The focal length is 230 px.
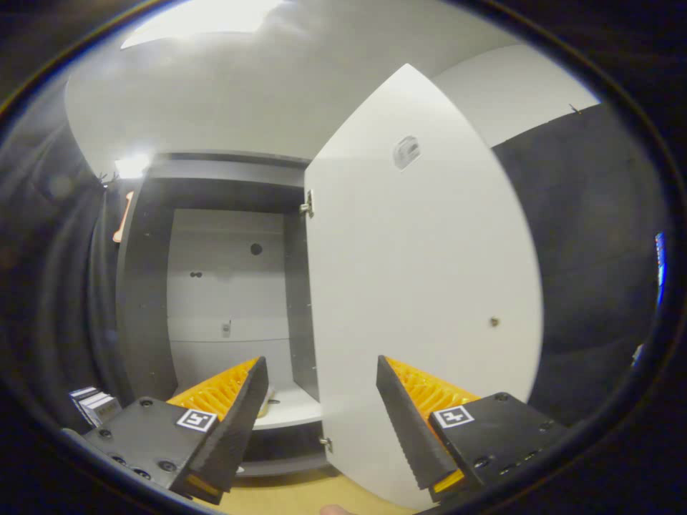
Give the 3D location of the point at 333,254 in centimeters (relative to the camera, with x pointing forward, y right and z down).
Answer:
(38.0, -1.7, -0.6)

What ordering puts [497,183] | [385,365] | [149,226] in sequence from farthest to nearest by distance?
[149,226], [497,183], [385,365]

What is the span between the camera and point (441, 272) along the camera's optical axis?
20.7 centimetres

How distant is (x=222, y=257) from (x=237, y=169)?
0.305 meters

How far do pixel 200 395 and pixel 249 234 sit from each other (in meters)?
0.651

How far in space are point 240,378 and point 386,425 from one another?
242 mm

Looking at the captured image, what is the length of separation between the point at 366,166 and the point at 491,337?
29.1 centimetres

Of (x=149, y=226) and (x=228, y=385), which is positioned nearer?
(x=228, y=385)

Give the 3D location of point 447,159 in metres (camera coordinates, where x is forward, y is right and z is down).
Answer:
(0.200, 0.106, -0.113)

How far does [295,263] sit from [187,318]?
0.347 meters

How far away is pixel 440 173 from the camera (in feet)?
0.685

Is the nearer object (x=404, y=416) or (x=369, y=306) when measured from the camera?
(x=404, y=416)

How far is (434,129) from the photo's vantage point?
209mm

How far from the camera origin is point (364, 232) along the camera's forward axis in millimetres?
314

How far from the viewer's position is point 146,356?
0.905ft

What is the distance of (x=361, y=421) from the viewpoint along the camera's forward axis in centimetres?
27.0

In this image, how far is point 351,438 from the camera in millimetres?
277

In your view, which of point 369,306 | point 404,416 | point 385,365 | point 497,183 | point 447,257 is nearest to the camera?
point 404,416

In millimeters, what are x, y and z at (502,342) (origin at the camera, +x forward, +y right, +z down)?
(143, 129, 75)

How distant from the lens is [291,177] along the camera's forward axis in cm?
49.7

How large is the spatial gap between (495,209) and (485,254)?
0.144ft

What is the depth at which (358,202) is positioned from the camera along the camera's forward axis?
32.9 centimetres

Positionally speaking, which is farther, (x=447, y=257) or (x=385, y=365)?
(x=447, y=257)
